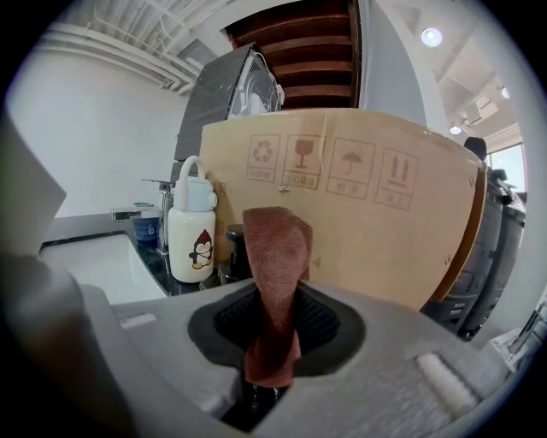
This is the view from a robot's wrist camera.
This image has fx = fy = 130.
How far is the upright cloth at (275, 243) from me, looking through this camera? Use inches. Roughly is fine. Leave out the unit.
4
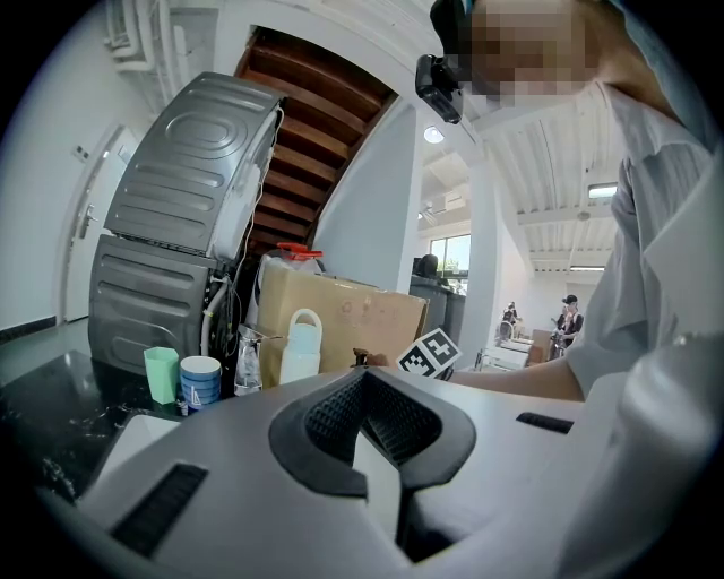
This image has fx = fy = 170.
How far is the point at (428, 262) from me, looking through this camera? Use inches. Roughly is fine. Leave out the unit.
49
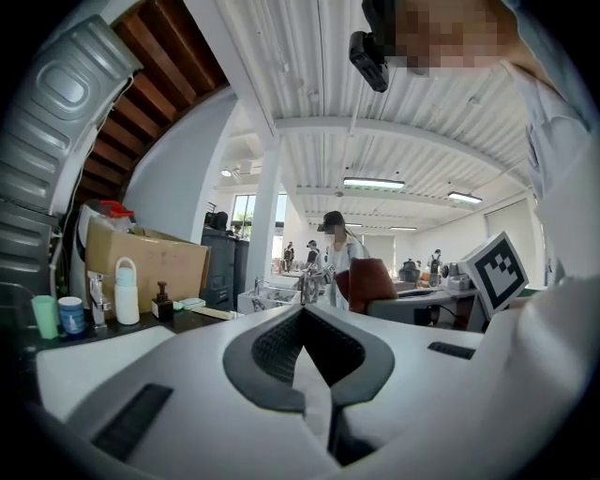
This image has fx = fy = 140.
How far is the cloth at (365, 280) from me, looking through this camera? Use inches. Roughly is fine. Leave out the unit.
7
